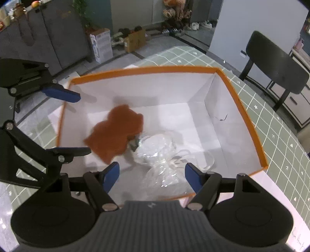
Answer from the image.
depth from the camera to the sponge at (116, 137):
0.26 m
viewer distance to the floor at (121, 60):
1.56 m
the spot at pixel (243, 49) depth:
1.27 m
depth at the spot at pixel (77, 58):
1.38 m
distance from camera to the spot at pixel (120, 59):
1.58 m
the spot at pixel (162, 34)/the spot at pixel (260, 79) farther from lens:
the spot at pixel (162, 34)
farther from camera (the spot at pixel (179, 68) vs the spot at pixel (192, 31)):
the spot at pixel (192, 31)
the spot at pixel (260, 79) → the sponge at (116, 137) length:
1.85 m
